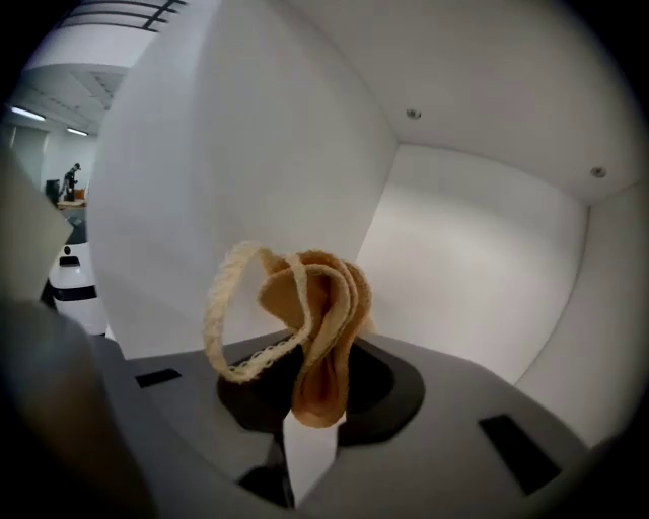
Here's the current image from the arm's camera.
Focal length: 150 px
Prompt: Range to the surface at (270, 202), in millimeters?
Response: The depth is 94 mm.

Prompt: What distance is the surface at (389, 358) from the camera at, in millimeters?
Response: Around 60 mm.

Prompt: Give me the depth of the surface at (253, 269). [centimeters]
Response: The surface at (253, 269) sits about 10.4 cm away.

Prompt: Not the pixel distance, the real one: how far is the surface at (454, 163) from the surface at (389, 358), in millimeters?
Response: Looks like 201 mm.

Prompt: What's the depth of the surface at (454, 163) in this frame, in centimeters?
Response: Estimated at 12.5 cm.

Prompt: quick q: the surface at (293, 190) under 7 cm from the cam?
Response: no

